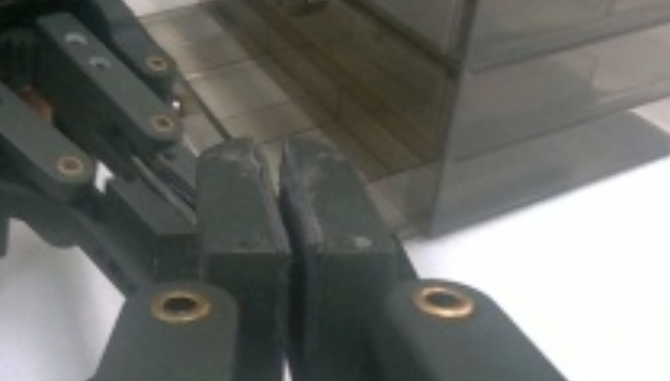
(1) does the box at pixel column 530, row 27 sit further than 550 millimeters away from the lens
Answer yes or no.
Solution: No.
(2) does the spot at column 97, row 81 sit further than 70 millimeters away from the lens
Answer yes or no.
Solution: Yes.
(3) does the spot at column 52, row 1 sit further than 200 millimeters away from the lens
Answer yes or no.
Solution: No.
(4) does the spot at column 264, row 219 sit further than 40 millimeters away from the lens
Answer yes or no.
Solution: Yes.
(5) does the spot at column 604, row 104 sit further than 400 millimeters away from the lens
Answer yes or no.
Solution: No.
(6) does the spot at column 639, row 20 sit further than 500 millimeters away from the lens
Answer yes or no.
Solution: No.
